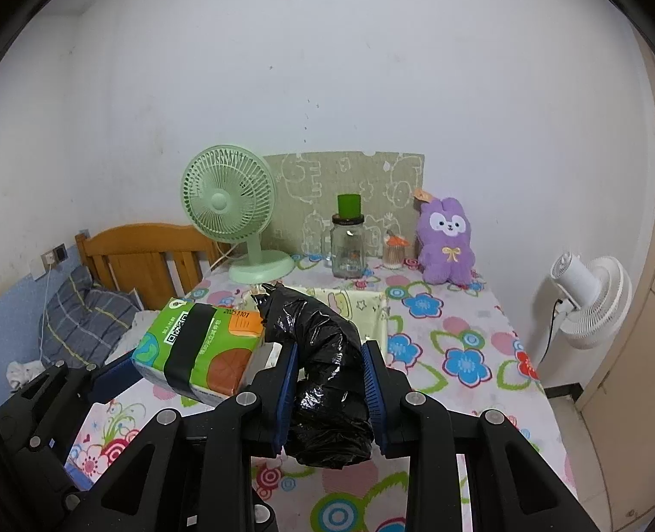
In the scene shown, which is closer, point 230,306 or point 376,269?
point 230,306

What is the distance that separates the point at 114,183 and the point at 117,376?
105.4 cm

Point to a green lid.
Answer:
(348, 206)

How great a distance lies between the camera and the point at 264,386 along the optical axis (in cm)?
8.2

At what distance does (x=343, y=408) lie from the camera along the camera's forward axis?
9.5 cm

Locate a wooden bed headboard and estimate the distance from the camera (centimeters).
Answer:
[147, 253], 82.8 centimeters

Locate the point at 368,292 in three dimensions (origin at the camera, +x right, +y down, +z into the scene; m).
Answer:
(0.056, 0.036, 0.357)

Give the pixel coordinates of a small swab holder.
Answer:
[394,253]

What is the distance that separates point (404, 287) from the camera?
1.835 ft

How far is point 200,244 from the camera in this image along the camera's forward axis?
76.3cm

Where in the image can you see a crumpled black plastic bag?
(327, 374)

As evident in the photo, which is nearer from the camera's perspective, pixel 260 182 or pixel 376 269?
pixel 260 182

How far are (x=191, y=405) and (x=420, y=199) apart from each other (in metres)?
0.64

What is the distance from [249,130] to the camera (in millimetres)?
633

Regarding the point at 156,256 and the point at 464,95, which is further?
the point at 156,256

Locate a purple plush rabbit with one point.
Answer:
[446, 245]

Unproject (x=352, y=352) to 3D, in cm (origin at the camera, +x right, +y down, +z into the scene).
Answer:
(1.1, 3.6, 10.6)

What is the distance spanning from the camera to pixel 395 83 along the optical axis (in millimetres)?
527

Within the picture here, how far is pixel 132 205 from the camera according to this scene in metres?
0.78

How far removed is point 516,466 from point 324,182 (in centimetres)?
68.6

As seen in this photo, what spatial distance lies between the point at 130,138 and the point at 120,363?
0.97 meters

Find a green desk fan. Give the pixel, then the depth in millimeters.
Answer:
[229, 206], 488 millimeters

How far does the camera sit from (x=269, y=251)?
0.73 metres
